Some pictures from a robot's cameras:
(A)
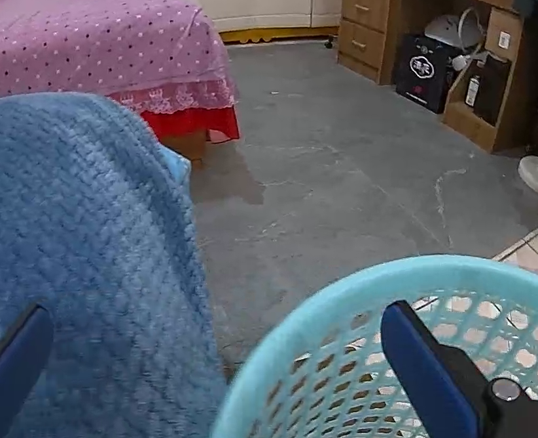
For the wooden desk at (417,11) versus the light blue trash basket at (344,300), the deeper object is the wooden desk.
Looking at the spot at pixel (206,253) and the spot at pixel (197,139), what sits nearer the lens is the spot at pixel (206,253).
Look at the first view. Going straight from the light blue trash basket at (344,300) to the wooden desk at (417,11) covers 194.7 centimetres.
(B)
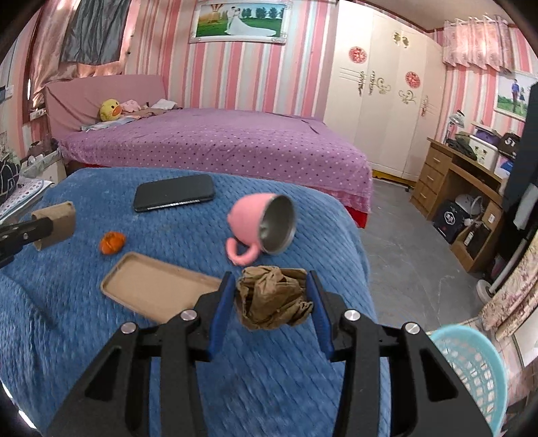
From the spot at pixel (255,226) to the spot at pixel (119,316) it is 18.8 centimetres.
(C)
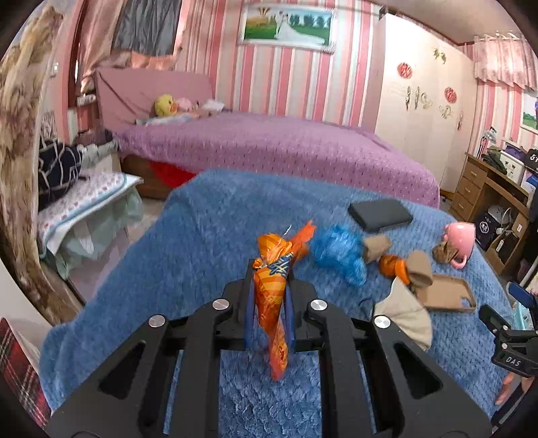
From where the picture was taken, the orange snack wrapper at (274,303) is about 9.5 centimetres away.
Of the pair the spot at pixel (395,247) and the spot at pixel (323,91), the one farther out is the spot at pixel (323,91).
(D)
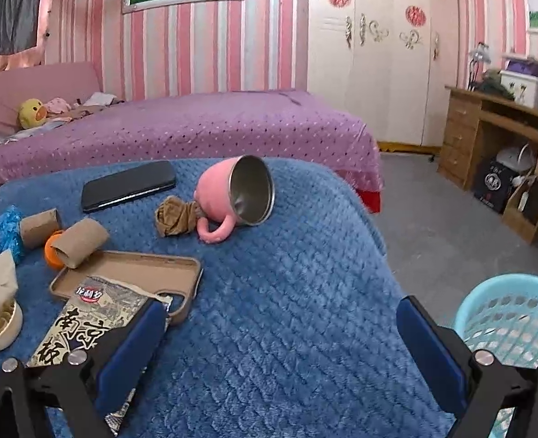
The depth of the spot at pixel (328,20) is 185.8 centimetres.
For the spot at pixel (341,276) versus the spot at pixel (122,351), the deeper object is the spot at pixel (341,276).
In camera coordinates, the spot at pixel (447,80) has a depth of 209.9 centimetres.
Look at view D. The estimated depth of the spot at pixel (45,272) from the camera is 22.8 centimetres.
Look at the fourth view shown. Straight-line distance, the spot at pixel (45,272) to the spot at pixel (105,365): 25.6 centimetres.
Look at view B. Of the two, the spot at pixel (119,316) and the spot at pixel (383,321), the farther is the spot at pixel (383,321).
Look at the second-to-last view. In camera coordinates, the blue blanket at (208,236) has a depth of 29.4 centimetres.
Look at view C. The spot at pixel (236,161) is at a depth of 101.5 centimetres.
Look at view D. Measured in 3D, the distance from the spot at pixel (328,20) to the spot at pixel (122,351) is 250.4 centimetres.
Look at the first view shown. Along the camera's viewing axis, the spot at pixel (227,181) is 116.7 centimetres out.
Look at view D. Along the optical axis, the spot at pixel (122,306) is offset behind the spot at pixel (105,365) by 12.0 centimetres.
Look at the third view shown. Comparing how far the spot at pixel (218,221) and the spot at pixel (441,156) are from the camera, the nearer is the spot at pixel (218,221).
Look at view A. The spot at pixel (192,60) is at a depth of 91.9 centimetres.
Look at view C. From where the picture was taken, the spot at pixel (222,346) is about 6.3 centimetres away.
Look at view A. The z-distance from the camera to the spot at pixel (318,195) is 114.1 centimetres.
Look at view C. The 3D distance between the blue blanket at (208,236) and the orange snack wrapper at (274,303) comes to 21.8 centimetres.
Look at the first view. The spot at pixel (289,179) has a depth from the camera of 120.1 centimetres.
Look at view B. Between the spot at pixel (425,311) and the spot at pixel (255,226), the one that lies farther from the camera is the spot at pixel (425,311).
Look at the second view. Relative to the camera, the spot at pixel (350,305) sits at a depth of 21.3 centimetres.
